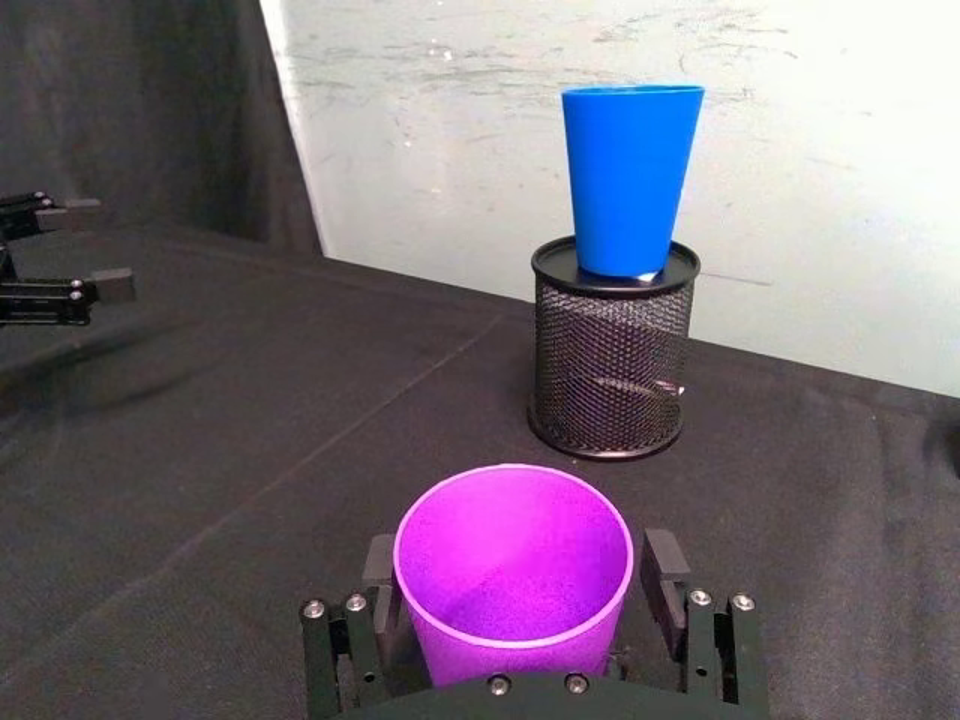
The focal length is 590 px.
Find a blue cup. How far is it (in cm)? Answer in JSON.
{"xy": [627, 134], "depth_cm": 25.0}
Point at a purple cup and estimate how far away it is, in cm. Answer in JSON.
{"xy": [515, 555], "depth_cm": 17.0}
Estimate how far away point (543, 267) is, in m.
0.301
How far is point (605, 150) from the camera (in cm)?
25.8
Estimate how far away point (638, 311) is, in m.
0.275
